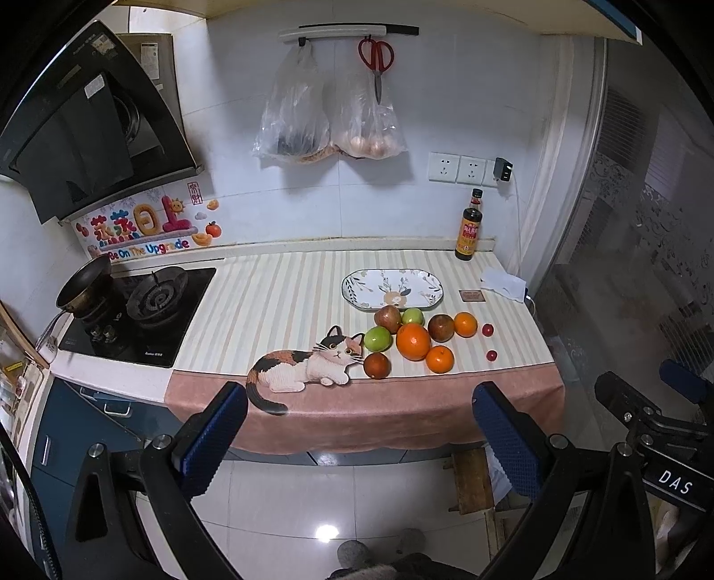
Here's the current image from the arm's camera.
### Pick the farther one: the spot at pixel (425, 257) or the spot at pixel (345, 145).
The spot at pixel (425, 257).

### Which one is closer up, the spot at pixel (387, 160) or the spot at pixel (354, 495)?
The spot at pixel (387, 160).

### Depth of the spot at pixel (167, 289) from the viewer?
734 millimetres.

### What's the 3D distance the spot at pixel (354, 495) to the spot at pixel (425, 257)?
1016 millimetres.

